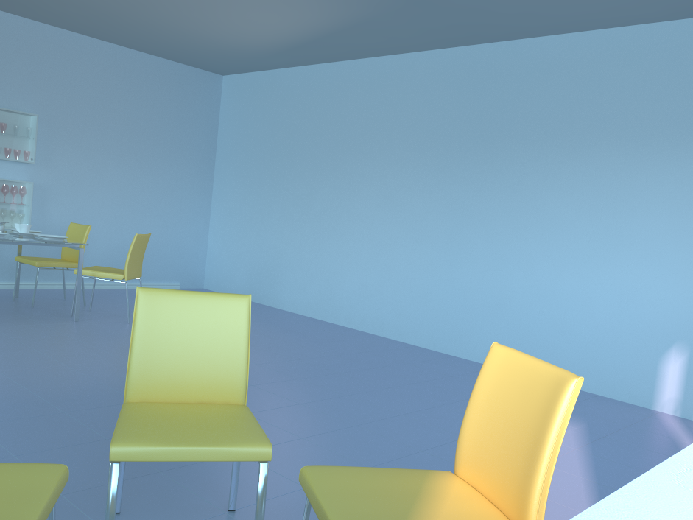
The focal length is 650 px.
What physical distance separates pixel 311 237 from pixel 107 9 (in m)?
2.67

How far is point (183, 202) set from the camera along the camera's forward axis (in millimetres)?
7416

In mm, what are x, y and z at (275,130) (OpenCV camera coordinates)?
(-743, -1365, 6877)

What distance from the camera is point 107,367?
12.0 feet

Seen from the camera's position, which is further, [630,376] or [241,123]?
[241,123]

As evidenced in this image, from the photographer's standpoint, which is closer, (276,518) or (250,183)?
(276,518)

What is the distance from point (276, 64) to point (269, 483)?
17.3 feet

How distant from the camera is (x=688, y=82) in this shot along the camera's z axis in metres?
4.20

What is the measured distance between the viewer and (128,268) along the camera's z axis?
199 inches

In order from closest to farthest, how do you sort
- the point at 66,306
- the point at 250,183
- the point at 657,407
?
the point at 657,407, the point at 66,306, the point at 250,183

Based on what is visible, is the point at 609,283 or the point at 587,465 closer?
the point at 587,465

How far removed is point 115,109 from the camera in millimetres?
6706

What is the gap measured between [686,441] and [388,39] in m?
3.73

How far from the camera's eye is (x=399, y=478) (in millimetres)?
1508

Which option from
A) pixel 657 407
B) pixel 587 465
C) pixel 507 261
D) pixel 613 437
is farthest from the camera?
pixel 507 261

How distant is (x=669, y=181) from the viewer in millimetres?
4180

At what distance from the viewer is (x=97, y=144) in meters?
6.61

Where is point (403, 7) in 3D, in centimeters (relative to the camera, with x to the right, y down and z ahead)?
(40, -178, 463)

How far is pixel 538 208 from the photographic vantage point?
15.5ft

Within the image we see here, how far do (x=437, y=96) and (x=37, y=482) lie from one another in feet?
15.8

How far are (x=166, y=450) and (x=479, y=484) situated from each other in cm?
74

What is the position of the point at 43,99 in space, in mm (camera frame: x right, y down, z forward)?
(-2860, -1520, 6175)

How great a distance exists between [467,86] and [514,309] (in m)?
1.87
